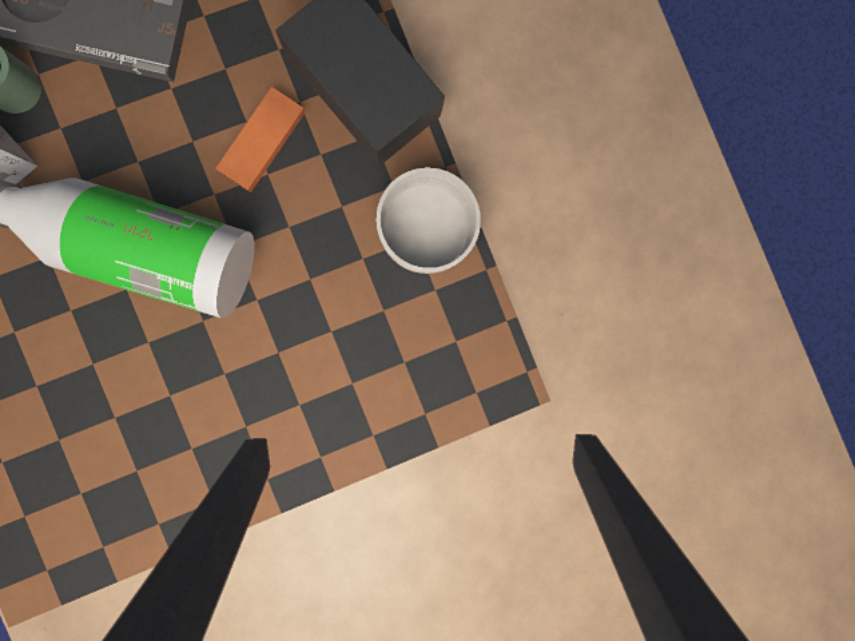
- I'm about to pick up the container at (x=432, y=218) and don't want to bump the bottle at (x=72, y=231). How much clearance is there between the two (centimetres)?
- roughly 8.6 centimeters
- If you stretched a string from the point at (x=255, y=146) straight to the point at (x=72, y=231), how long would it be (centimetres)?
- roughly 13.1 centimeters
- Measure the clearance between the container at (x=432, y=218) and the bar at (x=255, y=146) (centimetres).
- roughly 8.7 centimeters
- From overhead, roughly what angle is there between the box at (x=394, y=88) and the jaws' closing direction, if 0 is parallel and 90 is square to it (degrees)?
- roughly 50°
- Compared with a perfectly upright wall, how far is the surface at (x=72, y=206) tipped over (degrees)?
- roughly 69°
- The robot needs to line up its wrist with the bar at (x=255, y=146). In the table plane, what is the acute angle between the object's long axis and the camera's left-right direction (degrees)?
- roughly 57°
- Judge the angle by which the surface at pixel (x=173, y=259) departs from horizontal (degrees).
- roughly 5°
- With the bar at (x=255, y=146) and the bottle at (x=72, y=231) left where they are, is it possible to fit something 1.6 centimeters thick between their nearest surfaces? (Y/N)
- Y
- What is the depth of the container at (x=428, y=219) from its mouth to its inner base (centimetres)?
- roughly 2.9 centimeters
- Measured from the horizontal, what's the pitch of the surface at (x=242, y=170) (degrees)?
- roughly 0°
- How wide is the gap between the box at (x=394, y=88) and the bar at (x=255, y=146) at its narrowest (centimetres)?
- roughly 1.6 centimeters
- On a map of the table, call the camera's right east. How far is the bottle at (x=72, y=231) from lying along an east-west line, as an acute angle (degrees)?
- roughly 17°
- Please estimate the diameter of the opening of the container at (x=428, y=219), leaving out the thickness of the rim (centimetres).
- roughly 6.6 centimeters
